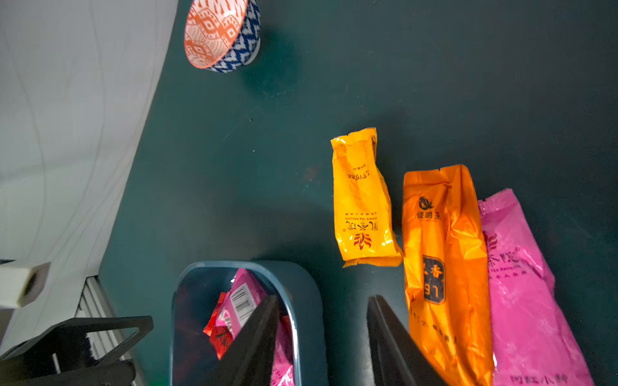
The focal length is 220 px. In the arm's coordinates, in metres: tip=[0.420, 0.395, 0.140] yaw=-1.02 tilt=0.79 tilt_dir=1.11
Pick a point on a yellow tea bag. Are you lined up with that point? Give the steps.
Yellow tea bag: at (363, 221)
Where the gripper would land if lowered straight down: (374, 273)
Gap right in the picture ≈ 0.001 m
Gap up in the picture ≈ 0.043 m
Picture right, in the arm's axes = (cos(yaw), sin(yaw)) = (cos(-1.02), sin(-1.02)) = (0.523, -0.852)
Picture up, in the arm's axes = (-sin(yaw), cos(yaw)) = (0.852, 0.523)
Move = gap right × picture right + gap up × picture up = 0.001 × (0.523, -0.852) + 0.043 × (0.852, 0.523) = (0.037, 0.022) m
New position = tip + move = (0.420, 0.395) + (0.037, 0.022) = (0.457, 0.417) m
Distance to move = √(0.037² + 0.022²) = 0.043 m
Lined up (within 0.02 m)? 0.043 ≥ 0.02, so no
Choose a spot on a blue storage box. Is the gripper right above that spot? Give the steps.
Blue storage box: at (204, 280)
Where the gripper would land if lowered straight down: (374, 273)
Gap right in the picture ≈ -0.176 m
Gap up in the picture ≈ -0.016 m
Picture right, in the arm's axes = (cos(yaw), sin(yaw)) = (cos(-1.02), sin(-1.02)) = (0.523, -0.852)
Picture up, in the arm's axes = (-sin(yaw), cos(yaw)) = (0.852, 0.523)
Move = gap right × picture right + gap up × picture up = -0.176 × (0.523, -0.852) + (-0.016) × (0.852, 0.523) = (-0.106, 0.142) m
New position = tip + move = (0.420, 0.395) + (-0.106, 0.142) = (0.314, 0.537) m
Distance to move = √((-0.106)² + 0.142²) = 0.177 m
Lined up (within 0.02 m)? 0.177 ≥ 0.02, so no
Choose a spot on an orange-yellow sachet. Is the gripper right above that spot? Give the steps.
Orange-yellow sachet: at (445, 260)
Where the gripper would land if lowered straight down: (374, 273)
Gap right in the picture ≈ 0.057 m
Gap up in the picture ≈ 0.018 m
Picture right, in the arm's axes = (cos(yaw), sin(yaw)) = (cos(-1.02), sin(-1.02)) = (0.523, -0.852)
Picture up, in the arm's axes = (-sin(yaw), cos(yaw)) = (0.852, 0.523)
Move = gap right × picture right + gap up × picture up = 0.057 × (0.523, -0.852) + 0.018 × (0.852, 0.523) = (0.045, -0.039) m
New position = tip + move = (0.420, 0.395) + (0.045, -0.039) = (0.465, 0.356) m
Distance to move = √(0.045² + (-0.039)²) = 0.060 m
Lined up (within 0.02 m)? 0.060 ≥ 0.02, so no
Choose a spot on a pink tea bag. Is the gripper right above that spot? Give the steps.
Pink tea bag: at (537, 353)
Where the gripper would land if lowered straight down: (374, 273)
Gap right in the picture ≈ 0.099 m
Gap up in the picture ≈ -0.029 m
Picture right, in the arm's axes = (cos(yaw), sin(yaw)) = (cos(-1.02), sin(-1.02)) = (0.523, -0.852)
Picture up, in the arm's axes = (-sin(yaw), cos(yaw)) = (0.852, 0.523)
Move = gap right × picture right + gap up × picture up = 0.099 × (0.523, -0.852) + (-0.029) × (0.852, 0.523) = (0.027, -0.100) m
New position = tip + move = (0.420, 0.395) + (0.027, -0.100) = (0.447, 0.295) m
Distance to move = √(0.027² + (-0.100)²) = 0.104 m
Lined up (within 0.02 m)? 0.104 ≥ 0.02, so no
